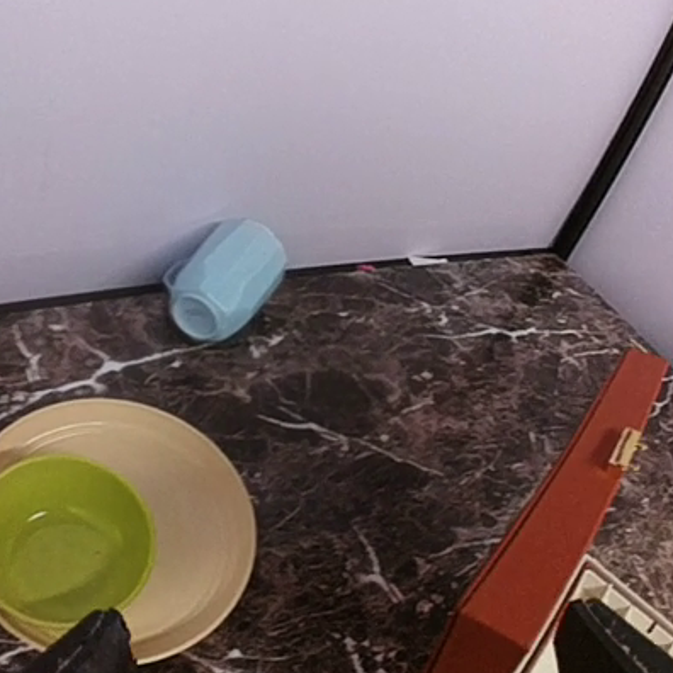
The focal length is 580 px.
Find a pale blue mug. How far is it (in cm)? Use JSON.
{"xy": [233, 272], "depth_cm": 50.0}
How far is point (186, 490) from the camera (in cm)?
39.9
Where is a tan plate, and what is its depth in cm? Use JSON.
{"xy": [187, 483], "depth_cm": 40.2}
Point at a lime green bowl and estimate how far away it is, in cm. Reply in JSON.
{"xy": [60, 527], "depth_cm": 33.3}
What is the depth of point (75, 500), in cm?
34.0
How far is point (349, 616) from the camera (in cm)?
37.2
